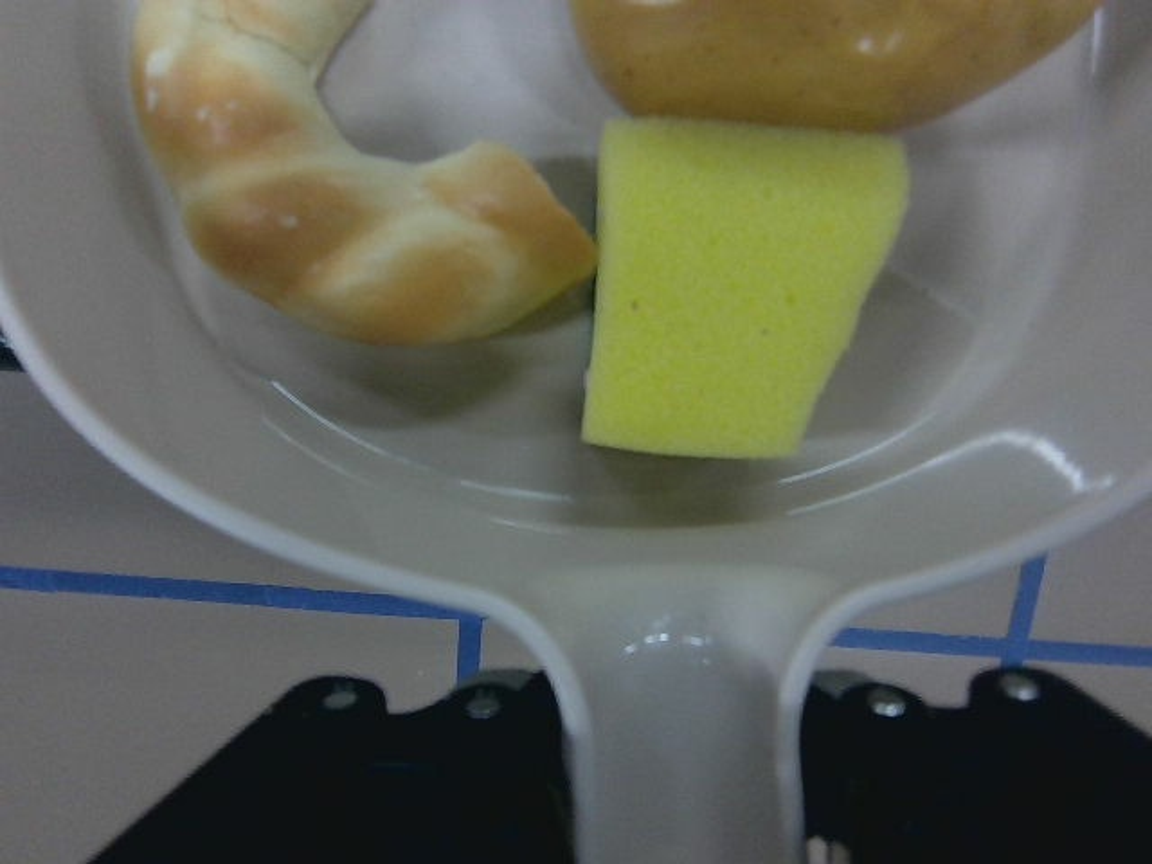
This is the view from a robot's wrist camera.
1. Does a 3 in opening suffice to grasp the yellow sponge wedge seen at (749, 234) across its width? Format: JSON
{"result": true}
